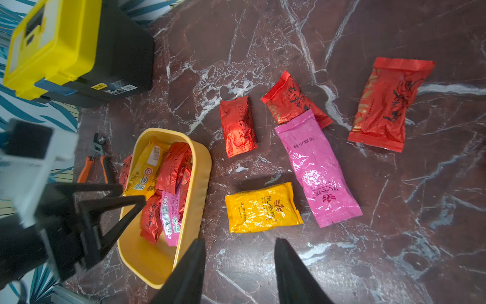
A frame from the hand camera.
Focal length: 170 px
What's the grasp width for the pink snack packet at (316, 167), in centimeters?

The breadth of the pink snack packet at (316, 167) is about 5.3 centimetres.

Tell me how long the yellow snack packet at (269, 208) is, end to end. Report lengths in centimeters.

Physically, the yellow snack packet at (269, 208) is about 10.4 centimetres in length.

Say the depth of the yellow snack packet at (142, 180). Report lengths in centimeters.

The distance from the camera to the yellow snack packet at (142, 180) comes out to 32.5 centimetres.

